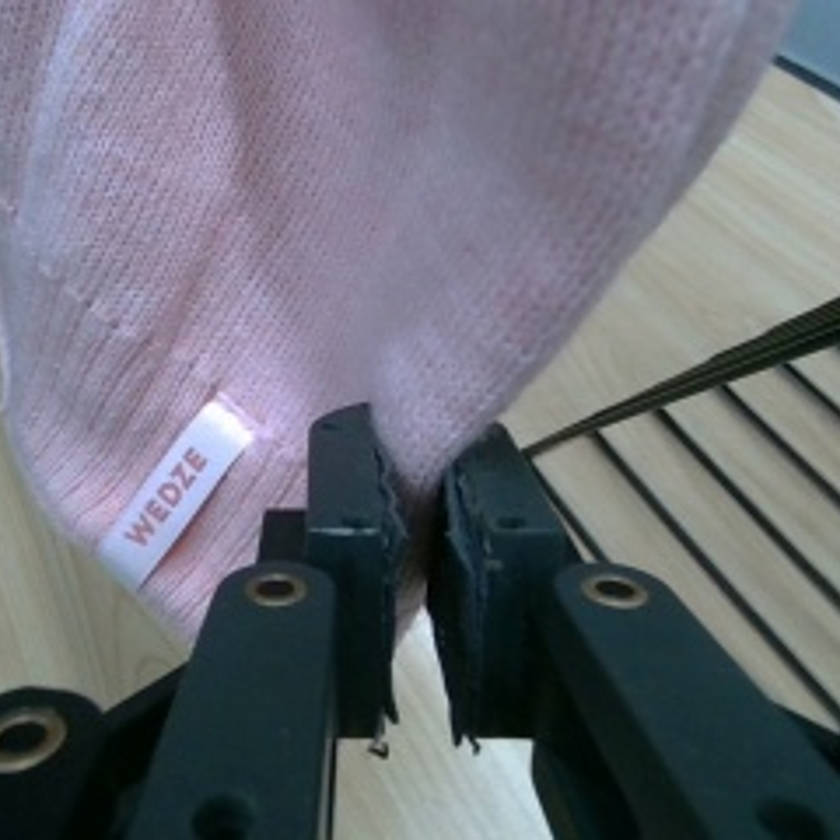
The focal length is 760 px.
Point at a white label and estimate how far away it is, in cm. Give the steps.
Pixel: (176, 491)
Opposite edges: (150, 471), (197, 508)
Size in pixels = sqrt((197 - 150)**2 + (508 - 471)**2) = 60 px
Actual size ~ 1.2 cm
Distance = focal length * actual size / size in pixels = 760 * 1.2 / 60 = 15.2 cm
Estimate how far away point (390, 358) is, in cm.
9.7
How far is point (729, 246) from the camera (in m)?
0.375
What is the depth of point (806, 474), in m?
0.297
